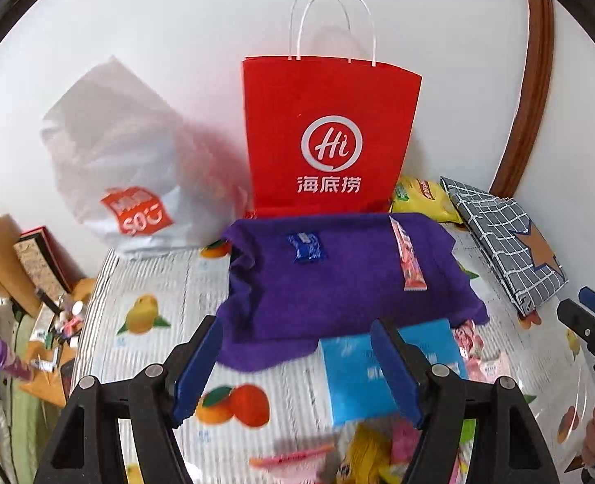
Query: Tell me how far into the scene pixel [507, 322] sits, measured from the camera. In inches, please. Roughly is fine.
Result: Estimated at 11 inches.
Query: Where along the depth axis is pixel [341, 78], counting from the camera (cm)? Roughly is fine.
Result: That's 26 centimeters.
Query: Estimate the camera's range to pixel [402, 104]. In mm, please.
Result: It's about 281 millimeters away.
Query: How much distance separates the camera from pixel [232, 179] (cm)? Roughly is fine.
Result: That's 41 centimeters.
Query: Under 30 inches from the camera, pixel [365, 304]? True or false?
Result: true
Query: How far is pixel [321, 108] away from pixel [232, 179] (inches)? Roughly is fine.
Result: roughly 8 inches
